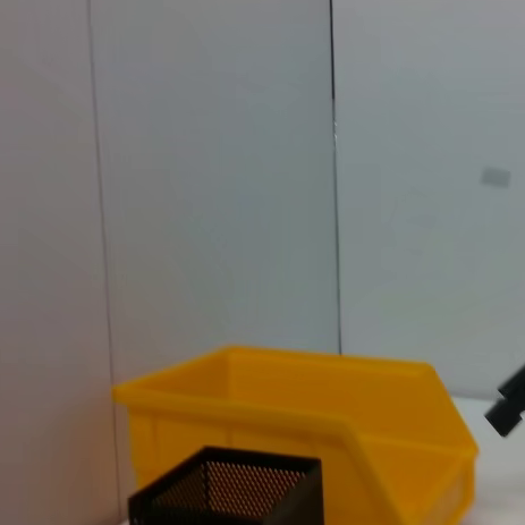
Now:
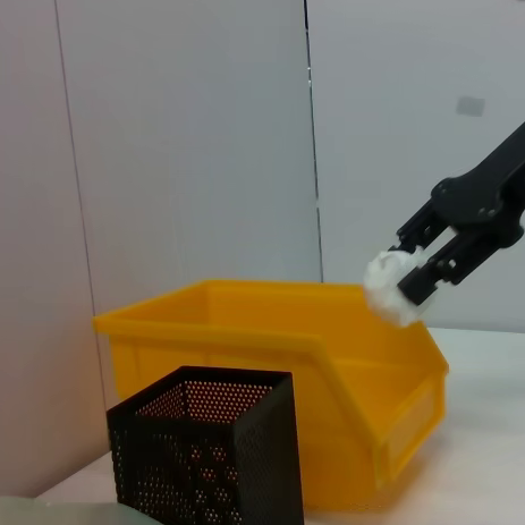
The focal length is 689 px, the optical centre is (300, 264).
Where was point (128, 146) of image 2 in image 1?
[154, 211]
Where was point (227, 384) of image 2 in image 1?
[252, 468]
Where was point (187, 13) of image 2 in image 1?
[216, 80]
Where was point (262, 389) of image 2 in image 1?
[289, 475]
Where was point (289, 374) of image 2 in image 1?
[319, 461]
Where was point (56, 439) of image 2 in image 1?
[67, 513]
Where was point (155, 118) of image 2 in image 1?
[181, 182]
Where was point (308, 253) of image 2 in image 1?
[327, 317]
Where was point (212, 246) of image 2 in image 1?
[232, 310]
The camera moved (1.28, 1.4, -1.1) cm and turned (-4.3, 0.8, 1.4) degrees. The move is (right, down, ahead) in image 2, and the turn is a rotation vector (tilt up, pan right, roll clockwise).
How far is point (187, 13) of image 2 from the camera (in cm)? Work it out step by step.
In image 1: (216, 80)
Lens distortion: small
Corrected for the turn = (216, 80) rotated by (4.3, -0.8, -1.4) degrees = (199, 25)
Disparity in x = 199 − 187 = 12 px
Pixels from centre = 199 − 300 = -101 px
Depth = (focal length × move right − pixels from centre × move ahead) ÷ disparity = (689 × 1.28 − (-101) × (-1.1)) ÷ 12 = (881.92 − 111.1) ÷ 12 = 770.82 ÷ 12 = 64.2 cm
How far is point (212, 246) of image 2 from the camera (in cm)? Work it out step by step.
In image 1: (232, 310)
Lens distortion: small
Corrected for the turn = (232, 310) rotated by (4.3, -0.8, -1.4) degrees = (223, 260)
Disparity in y = 260 − 246 = 14 px
Pixels from centre = 260 − 264 = -4 px
Depth = (focal length × move down − pixels from centre × move ahead) ÷ disparity = (689 × 1.4 − (-4) × (-1.1)) ÷ 14 = (964.6 − 4.4) ÷ 14 = 960.2 ÷ 14 = 68.6 cm
